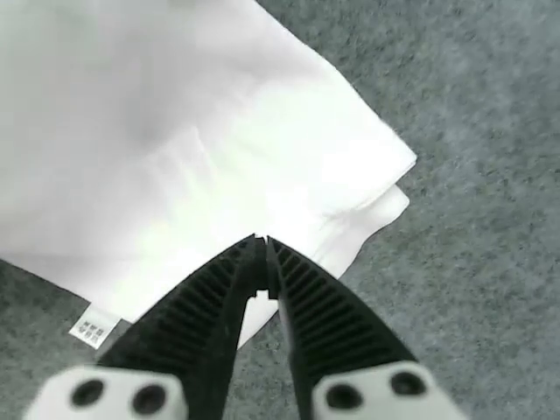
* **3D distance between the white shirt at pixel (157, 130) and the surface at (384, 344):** 13.1 cm
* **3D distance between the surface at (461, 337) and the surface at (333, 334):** 16.0 cm
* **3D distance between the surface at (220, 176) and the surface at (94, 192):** 5.7 cm
